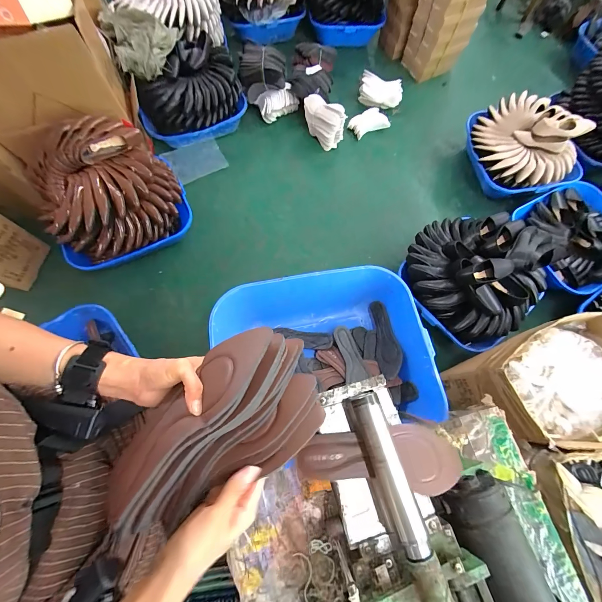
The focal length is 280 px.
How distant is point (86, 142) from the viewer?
42.31 inches

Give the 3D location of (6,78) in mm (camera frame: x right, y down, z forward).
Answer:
(-1165, -879, 1112)

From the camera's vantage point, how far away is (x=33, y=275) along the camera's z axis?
134.4cm

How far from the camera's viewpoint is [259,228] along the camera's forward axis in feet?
5.332

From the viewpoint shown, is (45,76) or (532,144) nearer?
(45,76)

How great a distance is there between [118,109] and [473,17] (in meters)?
1.882

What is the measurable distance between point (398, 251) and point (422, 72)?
1.167 meters

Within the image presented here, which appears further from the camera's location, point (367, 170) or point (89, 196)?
point (367, 170)

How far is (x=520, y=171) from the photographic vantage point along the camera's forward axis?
1.379m

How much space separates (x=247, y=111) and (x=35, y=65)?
0.963 metres

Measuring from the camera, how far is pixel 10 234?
48.03 inches

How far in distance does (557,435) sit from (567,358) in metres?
0.265

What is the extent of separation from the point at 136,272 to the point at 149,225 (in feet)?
0.962

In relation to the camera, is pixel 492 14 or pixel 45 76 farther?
pixel 492 14

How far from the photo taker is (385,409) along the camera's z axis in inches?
16.16

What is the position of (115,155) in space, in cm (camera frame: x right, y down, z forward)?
(-74.6, -58.3, 113.0)

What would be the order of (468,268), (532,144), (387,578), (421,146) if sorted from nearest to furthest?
(387,578), (468,268), (532,144), (421,146)

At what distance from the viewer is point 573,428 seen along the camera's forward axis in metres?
0.905

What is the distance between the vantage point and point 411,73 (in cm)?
181.5

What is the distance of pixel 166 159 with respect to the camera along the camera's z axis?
5.240 ft

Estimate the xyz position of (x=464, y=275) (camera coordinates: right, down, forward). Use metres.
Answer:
(0.620, -0.099, 1.068)

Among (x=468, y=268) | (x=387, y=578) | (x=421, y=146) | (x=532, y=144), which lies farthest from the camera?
(x=421, y=146)

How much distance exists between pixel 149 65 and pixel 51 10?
38.1 cm
